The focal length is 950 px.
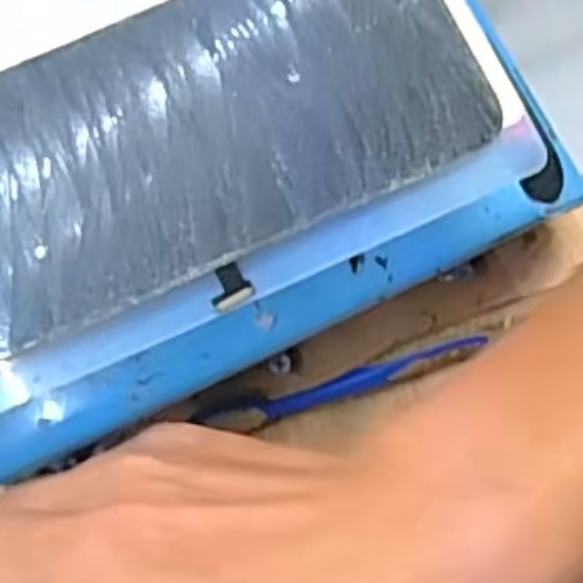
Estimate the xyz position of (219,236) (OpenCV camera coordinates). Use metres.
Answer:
(-0.019, -0.015, 0.253)

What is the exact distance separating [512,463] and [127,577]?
9.1 cm

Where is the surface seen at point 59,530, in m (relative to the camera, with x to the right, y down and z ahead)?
(-0.056, 0.056, 0.234)

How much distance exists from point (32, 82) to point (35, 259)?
0.167 feet

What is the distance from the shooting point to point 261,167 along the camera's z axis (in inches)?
10.12

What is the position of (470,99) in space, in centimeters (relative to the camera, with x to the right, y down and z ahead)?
(5.0, -5.4, 26.8)

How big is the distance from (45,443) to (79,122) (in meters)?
0.104

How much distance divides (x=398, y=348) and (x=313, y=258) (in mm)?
137

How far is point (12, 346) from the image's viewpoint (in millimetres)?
242

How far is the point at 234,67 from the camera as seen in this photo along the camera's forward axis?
260 millimetres

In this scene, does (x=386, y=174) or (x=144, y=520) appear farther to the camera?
(x=386, y=174)

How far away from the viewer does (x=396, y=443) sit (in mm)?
252

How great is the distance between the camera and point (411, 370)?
0.394 m

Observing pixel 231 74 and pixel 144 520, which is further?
pixel 231 74

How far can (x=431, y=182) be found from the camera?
0.867 feet

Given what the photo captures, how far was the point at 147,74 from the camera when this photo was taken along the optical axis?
258 millimetres

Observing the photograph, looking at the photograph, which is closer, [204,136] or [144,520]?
[144,520]

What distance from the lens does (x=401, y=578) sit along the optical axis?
22.9cm

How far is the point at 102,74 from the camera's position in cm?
25.8

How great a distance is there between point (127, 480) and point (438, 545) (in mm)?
74

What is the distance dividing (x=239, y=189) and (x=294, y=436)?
0.155m
